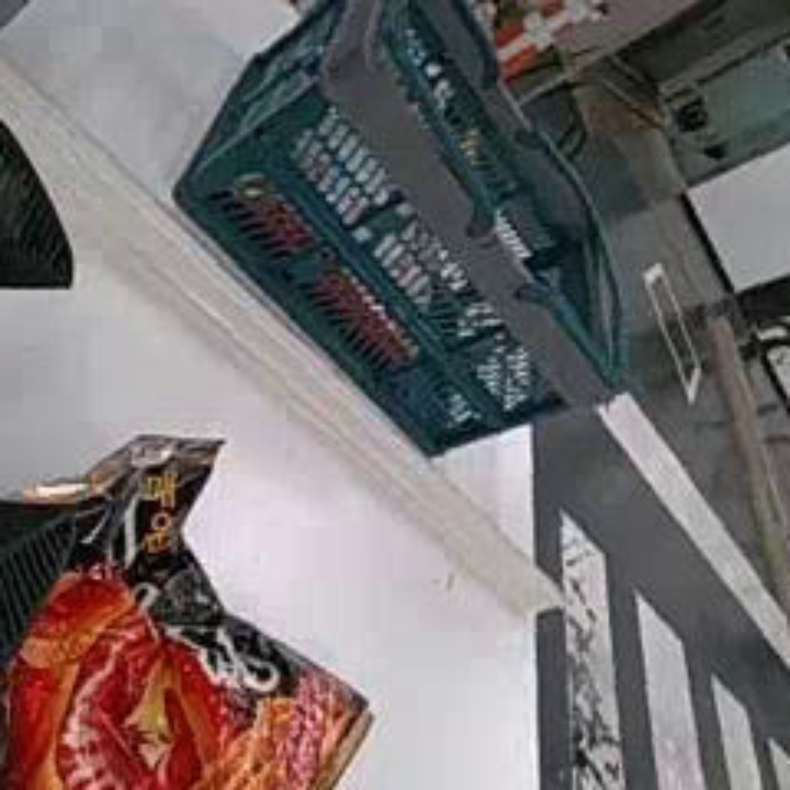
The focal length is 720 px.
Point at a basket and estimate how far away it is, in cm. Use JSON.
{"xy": [380, 189], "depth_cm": 42.1}
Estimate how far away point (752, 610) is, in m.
4.79
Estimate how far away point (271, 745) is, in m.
0.28
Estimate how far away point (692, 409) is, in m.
5.43
